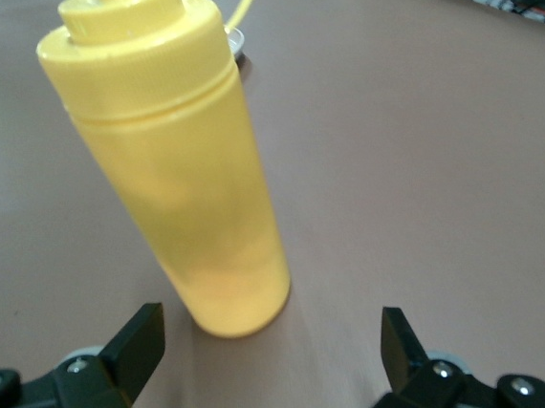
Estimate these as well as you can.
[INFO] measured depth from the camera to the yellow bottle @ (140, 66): 10.6 cm
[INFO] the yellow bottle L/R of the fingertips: left
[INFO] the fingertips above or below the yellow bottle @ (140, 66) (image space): below
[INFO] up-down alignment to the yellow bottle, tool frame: 9.9 cm up
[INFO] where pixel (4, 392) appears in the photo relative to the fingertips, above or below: below
